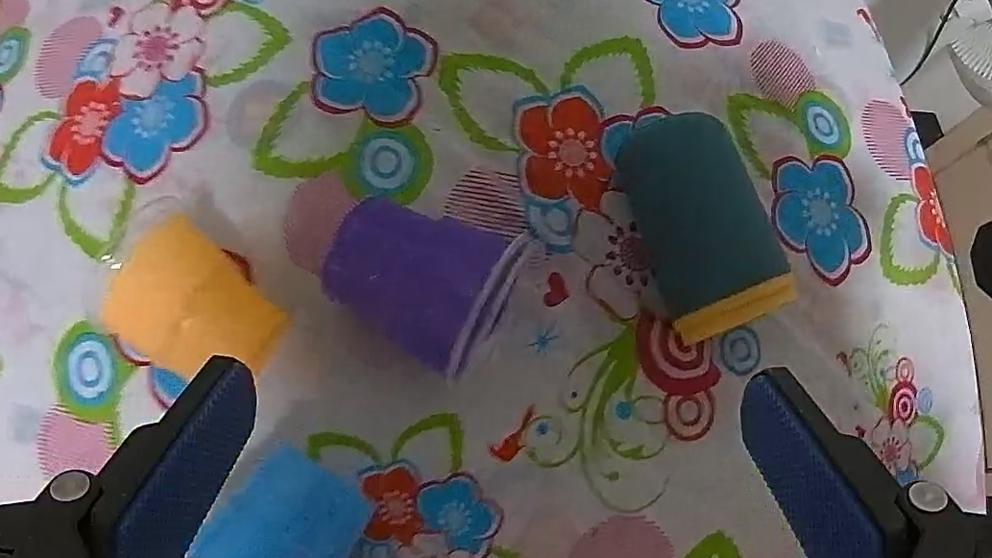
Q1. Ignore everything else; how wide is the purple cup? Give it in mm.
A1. about 77 millimetres

